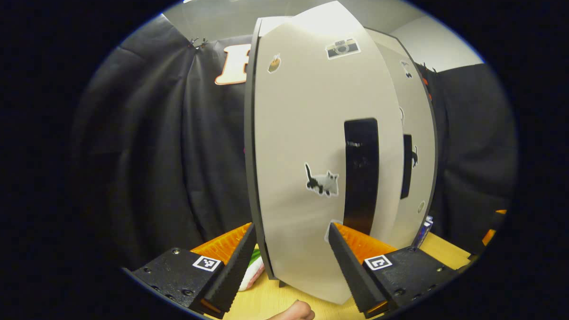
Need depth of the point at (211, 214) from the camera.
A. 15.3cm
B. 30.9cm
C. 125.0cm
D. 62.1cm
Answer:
D. 62.1cm
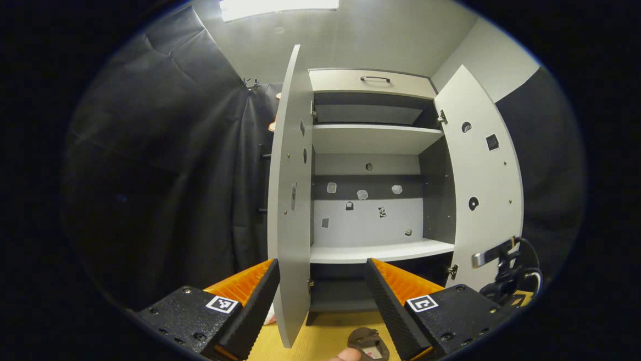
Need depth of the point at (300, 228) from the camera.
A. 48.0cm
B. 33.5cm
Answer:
B. 33.5cm
